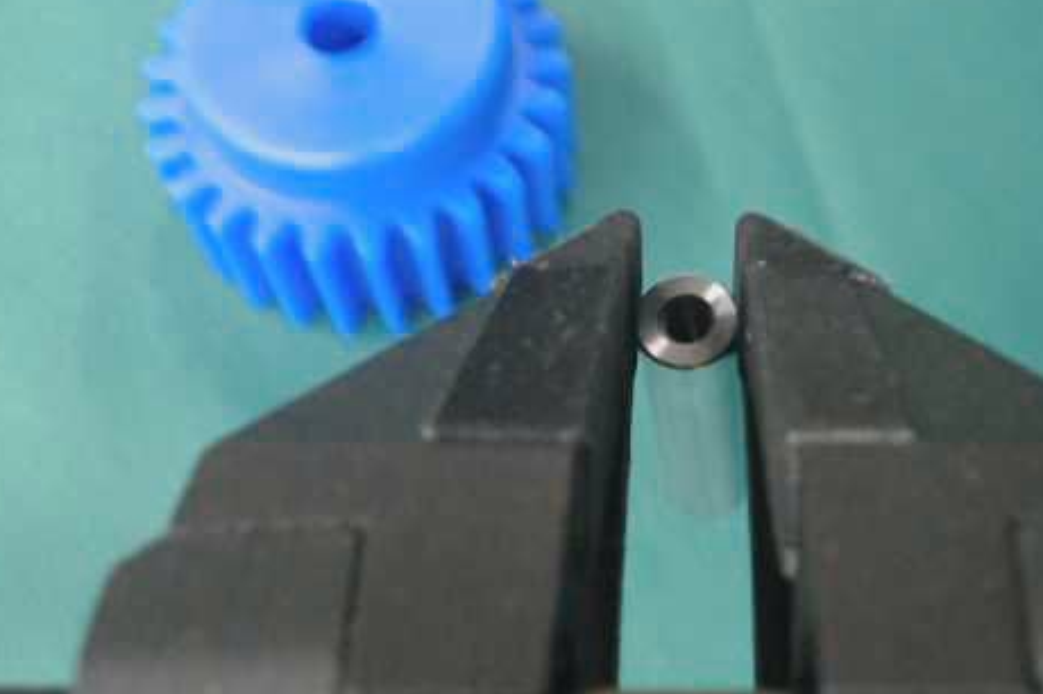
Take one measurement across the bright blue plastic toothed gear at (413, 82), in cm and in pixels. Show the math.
True size ~ 7.8 cm
Edge pixels: (188, 220), (541, 5)
Apparent size = sqrt((541 - 188)**2 + (220 - 5)**2) = 413 px
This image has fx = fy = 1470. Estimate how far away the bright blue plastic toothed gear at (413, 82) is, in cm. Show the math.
Depth = focal length * true size / apparent size = 1470 * 7.8 / 413 = 27.8 cm
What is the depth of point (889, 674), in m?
0.079
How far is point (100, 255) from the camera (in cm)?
29.0
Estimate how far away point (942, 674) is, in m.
0.079
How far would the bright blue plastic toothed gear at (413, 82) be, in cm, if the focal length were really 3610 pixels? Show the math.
Depth = focal length * true size / apparent size = 3610 * 7.8 / 413 = 68.2 cm
